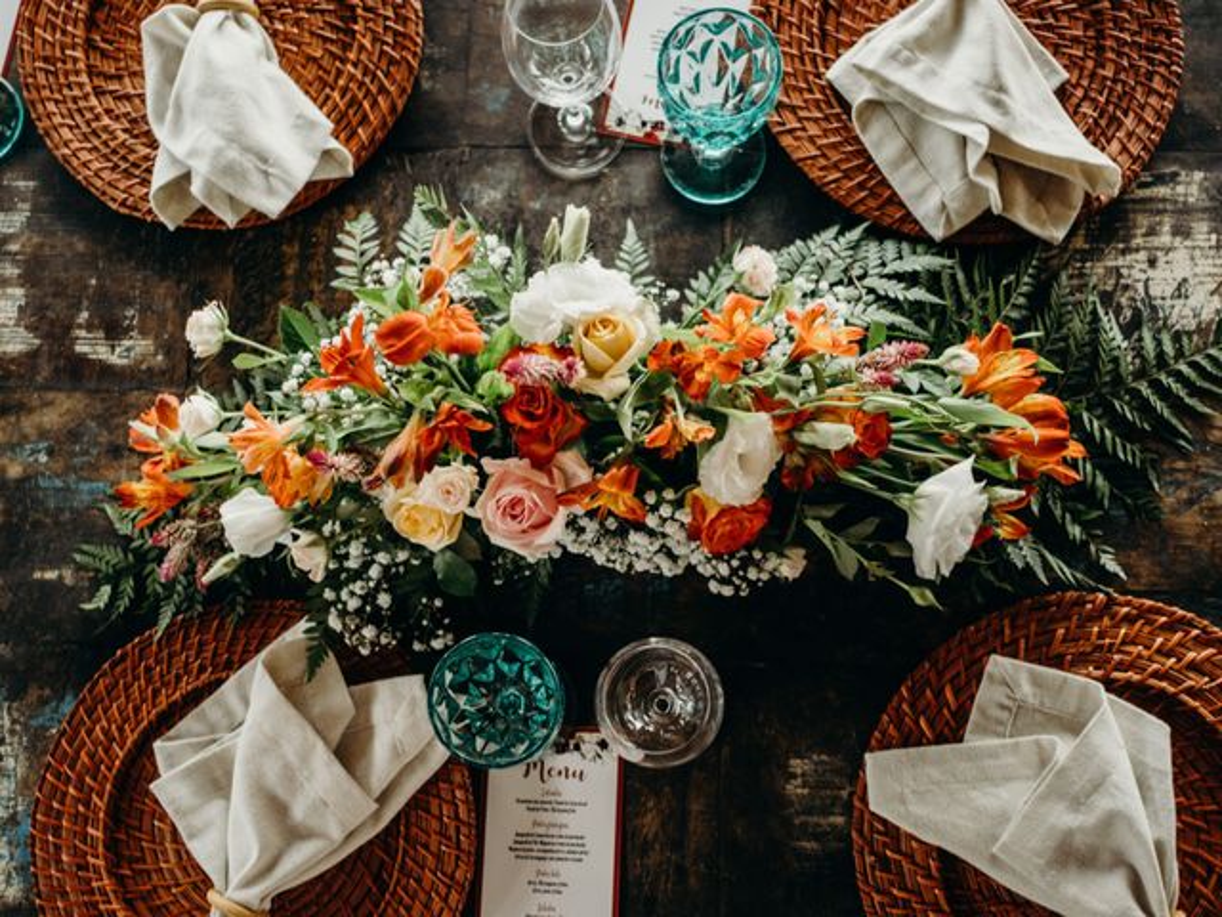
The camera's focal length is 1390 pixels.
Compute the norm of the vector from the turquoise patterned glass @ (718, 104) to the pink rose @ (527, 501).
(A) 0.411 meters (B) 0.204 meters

A

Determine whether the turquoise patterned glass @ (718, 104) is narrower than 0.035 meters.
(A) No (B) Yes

A

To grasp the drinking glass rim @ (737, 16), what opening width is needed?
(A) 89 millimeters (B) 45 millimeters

A

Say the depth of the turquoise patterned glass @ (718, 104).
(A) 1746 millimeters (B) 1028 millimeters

B

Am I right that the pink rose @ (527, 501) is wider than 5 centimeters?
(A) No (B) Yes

B

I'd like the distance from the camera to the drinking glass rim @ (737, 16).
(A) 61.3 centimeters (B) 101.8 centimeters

B

